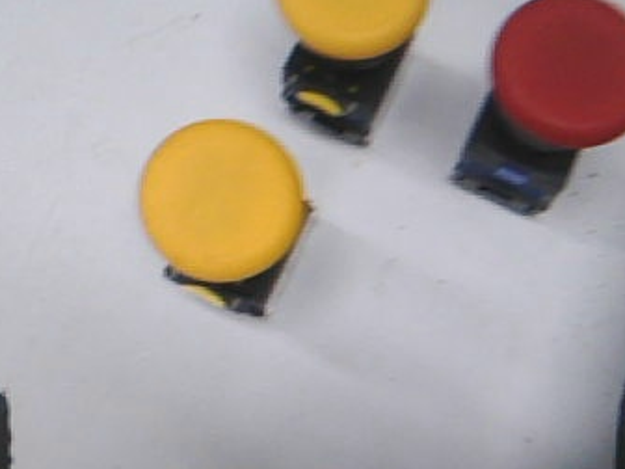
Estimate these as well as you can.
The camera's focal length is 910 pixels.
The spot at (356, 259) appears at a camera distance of 28.0 cm.
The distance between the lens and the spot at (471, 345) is 27.3 cm.
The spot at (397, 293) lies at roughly 27.7 cm from the camera.
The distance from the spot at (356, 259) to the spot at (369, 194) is 2.1 cm.
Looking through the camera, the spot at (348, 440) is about 26.8 cm away.
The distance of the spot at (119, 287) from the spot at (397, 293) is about 8.5 cm.
